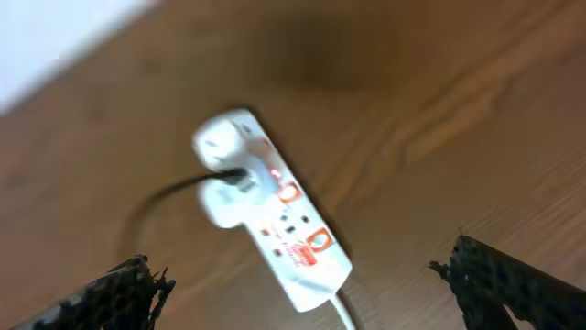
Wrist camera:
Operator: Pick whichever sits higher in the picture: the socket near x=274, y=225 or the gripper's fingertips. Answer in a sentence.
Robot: The socket near x=274, y=225 is higher in the picture.
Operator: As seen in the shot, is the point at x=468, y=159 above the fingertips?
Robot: Yes.
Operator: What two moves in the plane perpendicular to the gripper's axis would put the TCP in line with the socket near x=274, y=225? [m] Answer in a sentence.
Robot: To center the socket near x=274, y=225 on the tool axis, the gripper moves 0.017 metres left and 0.101 metres down.
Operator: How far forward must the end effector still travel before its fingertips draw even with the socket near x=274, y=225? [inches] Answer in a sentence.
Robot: The socket near x=274, y=225 lies ahead of the gripper tips, along the gripper axis, by 6.4 inches.
